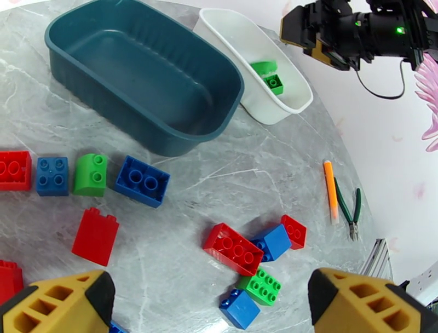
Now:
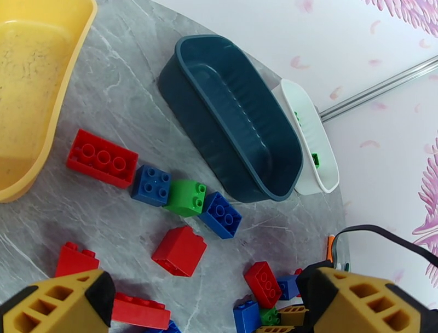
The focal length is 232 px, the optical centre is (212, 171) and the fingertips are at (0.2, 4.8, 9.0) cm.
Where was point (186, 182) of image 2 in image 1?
[83, 158]
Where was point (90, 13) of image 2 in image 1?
out of view
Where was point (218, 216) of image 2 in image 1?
[134, 183]
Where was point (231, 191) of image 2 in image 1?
[154, 149]
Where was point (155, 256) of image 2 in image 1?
[73, 250]
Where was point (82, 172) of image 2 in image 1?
out of view
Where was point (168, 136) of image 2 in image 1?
[68, 117]
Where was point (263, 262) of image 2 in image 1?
[221, 224]
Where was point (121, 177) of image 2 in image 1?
[17, 180]
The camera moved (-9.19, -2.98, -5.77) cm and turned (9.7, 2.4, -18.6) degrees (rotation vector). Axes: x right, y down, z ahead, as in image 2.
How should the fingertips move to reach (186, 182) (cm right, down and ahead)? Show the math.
Match in image 1: (83, 158)
Lens distortion: too large to triangulate
Depth by eye ≈ 23.9 cm
Right of the camera = (x - centre x) · depth / focal length = (186 - 212) · 23.9 / 232 = -2.7 cm
Down from the camera = (y - centre y) · depth / focal length = (182 - 171) · 23.9 / 232 = 1.1 cm
Offset = (right, down, depth) - fingertips = (-2.7, 1.1, 23.9) - (0.2, 4.8, 9.0) = (-2.9, -3.7, 14.9) cm
Between the fingers? no
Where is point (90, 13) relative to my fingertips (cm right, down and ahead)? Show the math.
Match in image 1: out of view, so can't triangulate
Depth by eye ≈ 17.1 cm
Right of the camera ≈ -13.1 cm
Down from the camera ≈ -16.9 cm
Offset = (right, down, depth) - fingertips = (-13.1, -16.9, 17.1) - (0.2, 4.8, 9.0) = (-13.3, -21.7, 8.1) cm
Between the fingers? no
